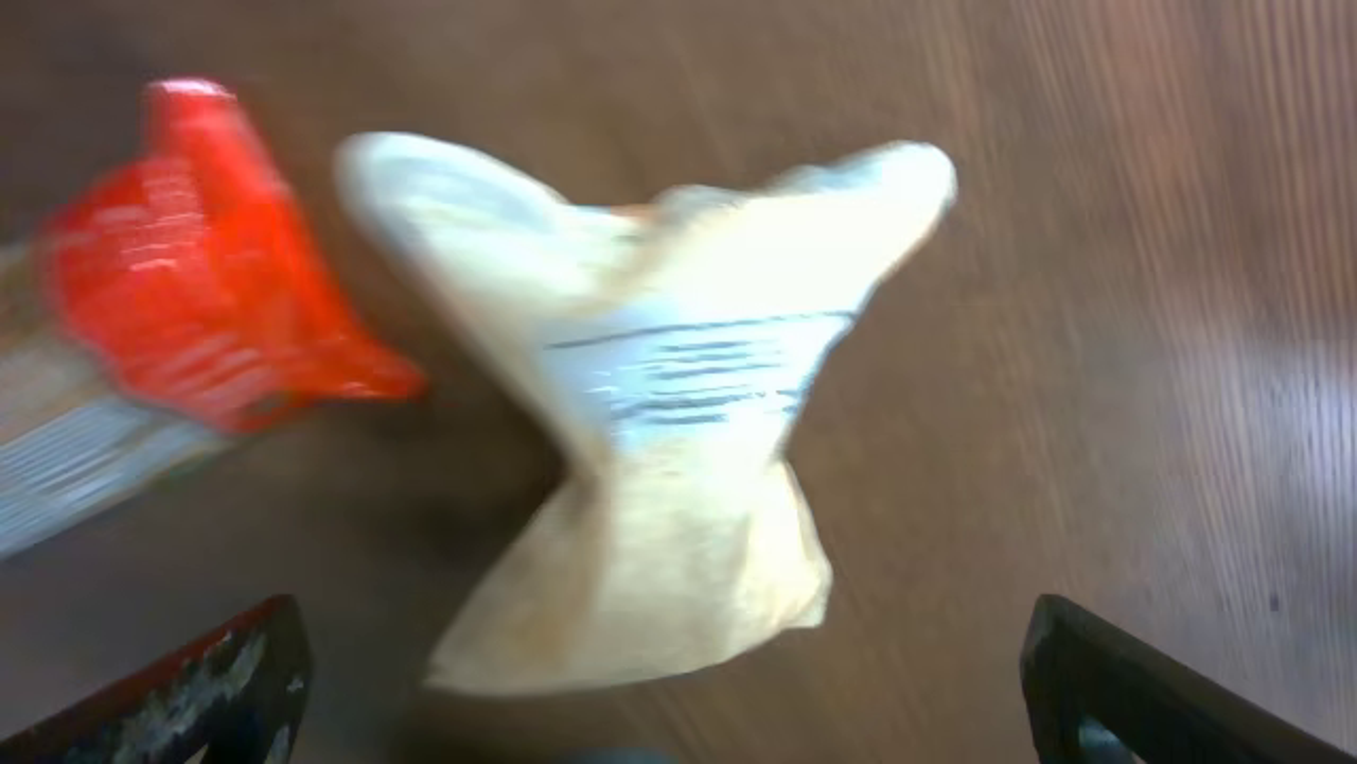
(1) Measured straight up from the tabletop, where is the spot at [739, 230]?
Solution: 41 mm.
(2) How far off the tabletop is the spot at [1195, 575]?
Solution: 0 mm.
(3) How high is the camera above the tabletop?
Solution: 191 mm.
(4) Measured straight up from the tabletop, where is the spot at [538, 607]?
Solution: 61 mm.
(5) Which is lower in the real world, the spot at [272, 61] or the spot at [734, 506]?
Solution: The spot at [272, 61].
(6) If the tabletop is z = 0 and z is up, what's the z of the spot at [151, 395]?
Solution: 38 mm.
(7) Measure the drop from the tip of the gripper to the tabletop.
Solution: 130 mm.
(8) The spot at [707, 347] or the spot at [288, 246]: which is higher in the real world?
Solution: The spot at [707, 347].
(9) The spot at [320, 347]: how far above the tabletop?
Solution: 27 mm.
